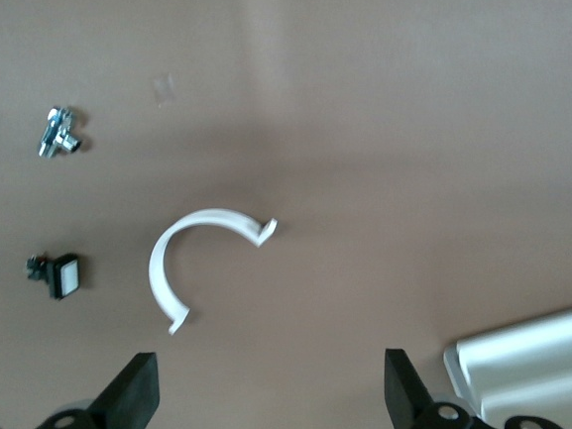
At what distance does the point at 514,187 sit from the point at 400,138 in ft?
0.461

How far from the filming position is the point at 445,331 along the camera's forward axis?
1.577ft

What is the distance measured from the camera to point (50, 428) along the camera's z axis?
10.3 cm

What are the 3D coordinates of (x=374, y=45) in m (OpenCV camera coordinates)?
(0.090, -0.172, 0.384)

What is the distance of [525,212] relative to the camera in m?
0.422

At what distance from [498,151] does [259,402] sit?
451mm

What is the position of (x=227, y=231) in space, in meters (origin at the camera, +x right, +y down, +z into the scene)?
(-0.070, 0.020, 0.465)

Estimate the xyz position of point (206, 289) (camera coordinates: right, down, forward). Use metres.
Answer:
(-0.101, 0.096, 0.494)

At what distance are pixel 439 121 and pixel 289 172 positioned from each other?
0.558 feet

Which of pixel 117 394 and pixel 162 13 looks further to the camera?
pixel 162 13

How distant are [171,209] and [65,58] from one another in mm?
197

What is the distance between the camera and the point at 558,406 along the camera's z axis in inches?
15.45

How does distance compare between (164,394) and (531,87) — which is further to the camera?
(164,394)

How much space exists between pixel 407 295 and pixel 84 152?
1.384 feet

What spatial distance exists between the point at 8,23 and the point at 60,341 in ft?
1.320

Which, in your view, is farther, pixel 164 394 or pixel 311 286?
pixel 164 394

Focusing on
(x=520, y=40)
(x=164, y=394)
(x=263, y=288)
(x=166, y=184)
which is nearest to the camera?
(x=520, y=40)

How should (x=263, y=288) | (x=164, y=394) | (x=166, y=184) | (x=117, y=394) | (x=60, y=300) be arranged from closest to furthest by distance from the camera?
(x=117, y=394)
(x=166, y=184)
(x=263, y=288)
(x=60, y=300)
(x=164, y=394)

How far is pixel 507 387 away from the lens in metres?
0.422

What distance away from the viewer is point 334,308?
48.5cm

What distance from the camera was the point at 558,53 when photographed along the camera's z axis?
0.369 m

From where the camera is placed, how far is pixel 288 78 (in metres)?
0.402

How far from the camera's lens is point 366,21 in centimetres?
37.8
